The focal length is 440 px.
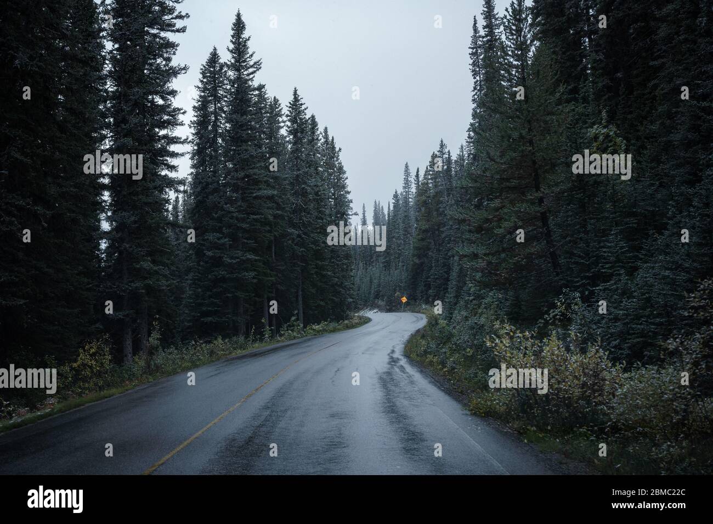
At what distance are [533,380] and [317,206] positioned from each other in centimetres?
3921

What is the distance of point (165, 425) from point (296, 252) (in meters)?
32.8

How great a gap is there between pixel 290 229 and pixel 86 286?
73.2 ft

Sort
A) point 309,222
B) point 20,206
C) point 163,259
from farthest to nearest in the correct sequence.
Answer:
point 309,222, point 163,259, point 20,206

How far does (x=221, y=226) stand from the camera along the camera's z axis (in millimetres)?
31266

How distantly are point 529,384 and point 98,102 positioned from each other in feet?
68.9

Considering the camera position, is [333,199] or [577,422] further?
[333,199]

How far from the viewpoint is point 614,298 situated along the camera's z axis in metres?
13.9

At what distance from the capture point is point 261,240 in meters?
34.6

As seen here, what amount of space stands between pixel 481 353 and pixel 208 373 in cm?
1039

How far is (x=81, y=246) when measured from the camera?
18578 mm

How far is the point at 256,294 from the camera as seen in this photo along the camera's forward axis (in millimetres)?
36156

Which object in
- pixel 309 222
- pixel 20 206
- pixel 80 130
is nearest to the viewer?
pixel 20 206

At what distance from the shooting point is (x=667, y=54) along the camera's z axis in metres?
19.0

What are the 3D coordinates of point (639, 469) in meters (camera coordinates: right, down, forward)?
(3.81, 2.79, 5.94)

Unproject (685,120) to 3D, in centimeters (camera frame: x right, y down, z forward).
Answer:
(1156, -499, 1553)

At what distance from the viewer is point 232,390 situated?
12969 millimetres

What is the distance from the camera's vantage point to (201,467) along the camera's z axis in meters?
6.32

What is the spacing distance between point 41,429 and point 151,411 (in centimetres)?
212

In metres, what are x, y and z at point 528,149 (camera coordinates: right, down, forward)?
(7.14, -4.68, 18.33)

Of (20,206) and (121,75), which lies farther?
(121,75)

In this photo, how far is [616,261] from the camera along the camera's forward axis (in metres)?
16.2

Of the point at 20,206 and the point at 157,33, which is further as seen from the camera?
the point at 157,33
